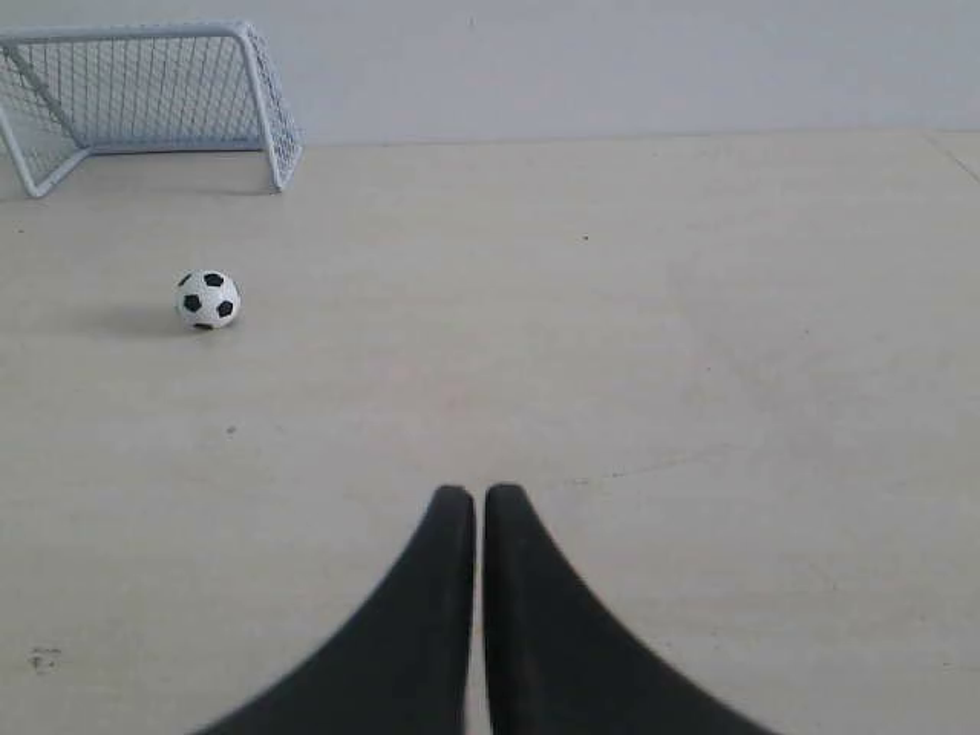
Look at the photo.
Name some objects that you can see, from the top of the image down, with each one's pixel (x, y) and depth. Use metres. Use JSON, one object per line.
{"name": "white soccer goal", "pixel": [68, 97], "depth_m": 0.625}
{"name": "black and white soccer ball", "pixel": [207, 299], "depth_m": 0.429}

